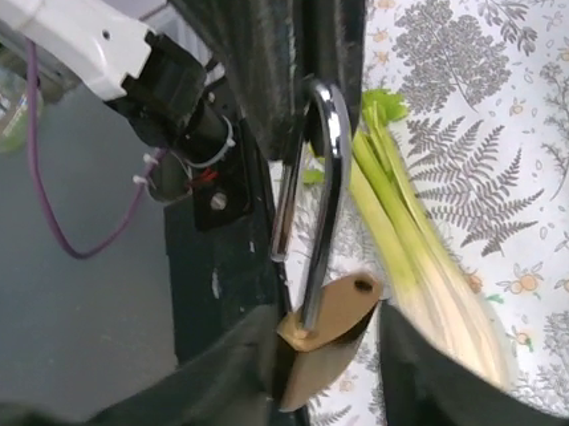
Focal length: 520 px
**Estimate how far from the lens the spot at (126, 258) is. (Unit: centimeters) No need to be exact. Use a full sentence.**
In this image, the depth of the spot at (126, 258) is roughly 60 centimeters.

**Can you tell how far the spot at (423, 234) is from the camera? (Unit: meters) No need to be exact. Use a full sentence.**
The z-distance from the camera to the spot at (423, 234) is 0.41 meters.

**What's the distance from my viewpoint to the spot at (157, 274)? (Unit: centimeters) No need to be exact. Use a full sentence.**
Measured from the camera, the spot at (157, 274) is 57 centimeters away.

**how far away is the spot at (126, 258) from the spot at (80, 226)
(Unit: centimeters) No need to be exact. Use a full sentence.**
The distance of the spot at (80, 226) from the spot at (126, 258) is about 11 centimeters.

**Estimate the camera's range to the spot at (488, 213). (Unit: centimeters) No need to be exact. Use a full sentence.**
The spot at (488, 213) is at a depth of 41 centimeters.

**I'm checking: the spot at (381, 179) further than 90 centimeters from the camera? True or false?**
False

